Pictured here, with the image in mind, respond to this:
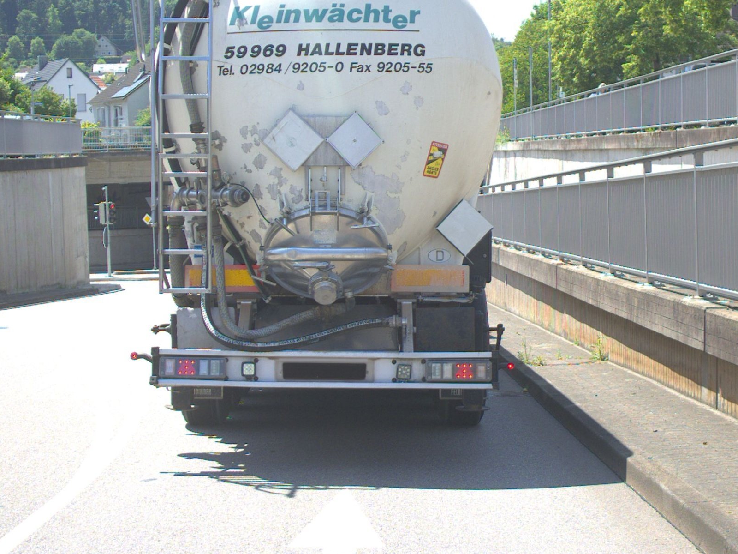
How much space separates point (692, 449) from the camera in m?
10.6

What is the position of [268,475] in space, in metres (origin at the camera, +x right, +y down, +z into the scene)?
(-0.67, 1.32, 10.61)

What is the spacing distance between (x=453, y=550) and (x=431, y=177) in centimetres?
341

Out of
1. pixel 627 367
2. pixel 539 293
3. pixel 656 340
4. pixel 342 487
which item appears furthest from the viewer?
pixel 539 293

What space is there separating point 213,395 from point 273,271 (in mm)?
2029

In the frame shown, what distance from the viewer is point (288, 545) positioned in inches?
318

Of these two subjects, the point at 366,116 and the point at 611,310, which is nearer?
the point at 366,116

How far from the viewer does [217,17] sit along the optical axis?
10.7 metres

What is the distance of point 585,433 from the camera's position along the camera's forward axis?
501 inches

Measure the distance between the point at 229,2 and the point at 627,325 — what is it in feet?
26.9

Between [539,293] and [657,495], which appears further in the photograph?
[539,293]

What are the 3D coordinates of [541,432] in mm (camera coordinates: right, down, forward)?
(1413, 1265, 12925)

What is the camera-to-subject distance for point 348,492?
984cm

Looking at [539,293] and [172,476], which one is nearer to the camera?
[172,476]

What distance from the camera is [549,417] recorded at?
14.0 meters

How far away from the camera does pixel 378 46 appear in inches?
409

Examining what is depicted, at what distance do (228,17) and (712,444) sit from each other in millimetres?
4360

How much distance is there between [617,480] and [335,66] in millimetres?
3264

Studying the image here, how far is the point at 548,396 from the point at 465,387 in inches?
209

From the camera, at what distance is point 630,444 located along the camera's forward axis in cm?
1098

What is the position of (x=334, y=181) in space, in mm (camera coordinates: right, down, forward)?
(-230, -621, 10398)

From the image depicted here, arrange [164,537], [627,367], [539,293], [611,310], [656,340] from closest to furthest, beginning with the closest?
[164,537], [656,340], [627,367], [611,310], [539,293]

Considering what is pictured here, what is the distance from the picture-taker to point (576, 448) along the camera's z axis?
1191cm
